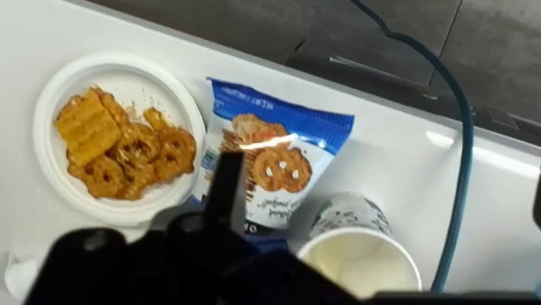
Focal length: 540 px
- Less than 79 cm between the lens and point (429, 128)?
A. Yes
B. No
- A
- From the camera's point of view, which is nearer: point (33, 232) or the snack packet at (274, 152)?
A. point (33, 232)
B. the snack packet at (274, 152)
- B
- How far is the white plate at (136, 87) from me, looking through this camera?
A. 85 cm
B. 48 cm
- B
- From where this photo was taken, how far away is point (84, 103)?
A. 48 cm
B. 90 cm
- A
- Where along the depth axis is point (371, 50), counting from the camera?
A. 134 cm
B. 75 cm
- A
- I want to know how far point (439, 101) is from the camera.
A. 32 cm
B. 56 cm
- B
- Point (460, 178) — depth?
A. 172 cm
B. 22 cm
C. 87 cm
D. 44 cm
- D
